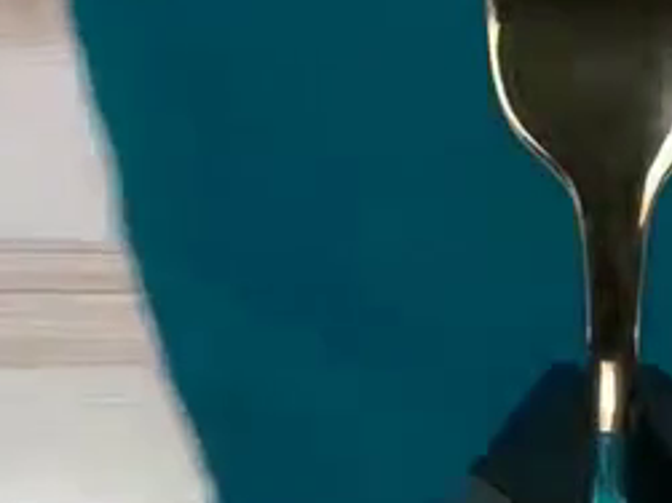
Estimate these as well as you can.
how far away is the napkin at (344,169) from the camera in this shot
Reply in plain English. Roughly 17.7 centimeters.
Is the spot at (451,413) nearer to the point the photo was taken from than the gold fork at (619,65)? no
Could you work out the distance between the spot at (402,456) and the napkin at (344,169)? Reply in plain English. Approximately 6.1 centimeters.
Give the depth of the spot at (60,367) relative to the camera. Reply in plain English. 20.5 centimeters.
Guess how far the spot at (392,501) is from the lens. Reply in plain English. About 18.7 centimeters from the camera.
